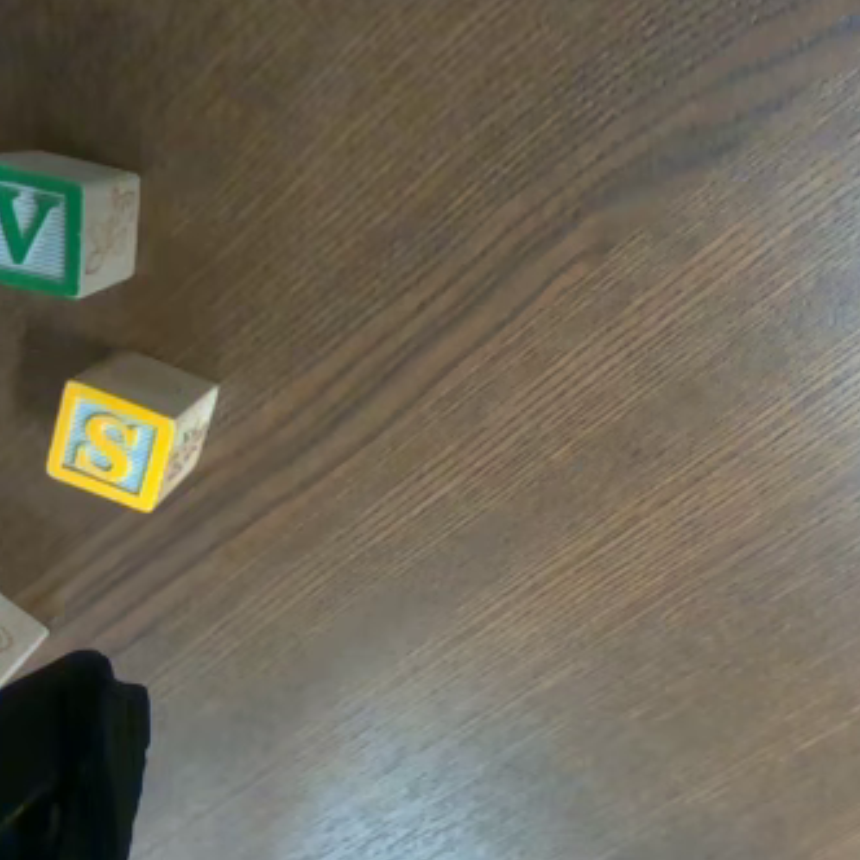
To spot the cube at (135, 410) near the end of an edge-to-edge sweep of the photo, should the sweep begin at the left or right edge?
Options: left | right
right

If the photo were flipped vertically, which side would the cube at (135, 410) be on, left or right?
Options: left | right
left

